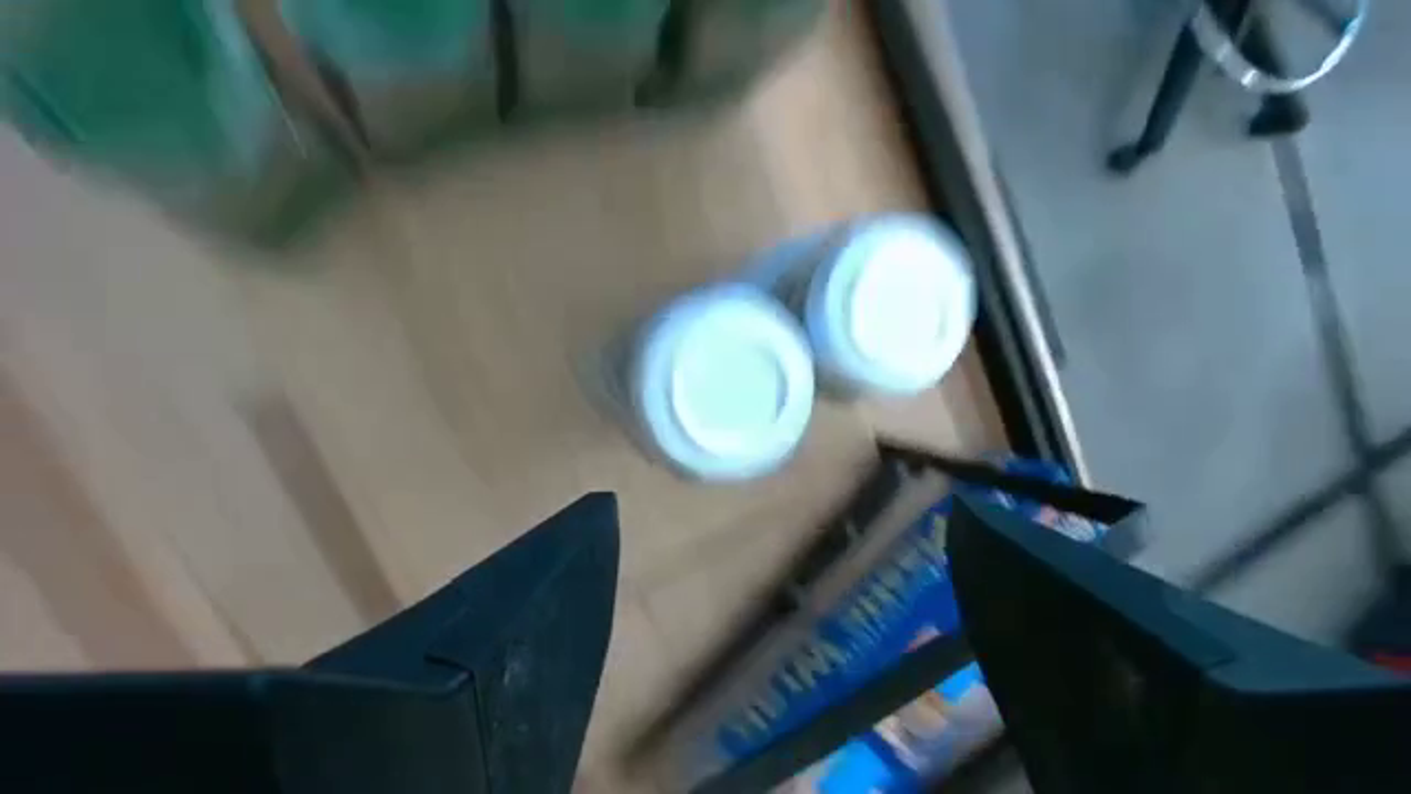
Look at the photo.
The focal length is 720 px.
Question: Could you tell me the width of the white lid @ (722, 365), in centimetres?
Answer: The white lid @ (722, 365) has a width of 4.5 centimetres.

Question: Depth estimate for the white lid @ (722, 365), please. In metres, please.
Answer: Looking through the camera, the white lid @ (722, 365) is about 0.174 metres away.

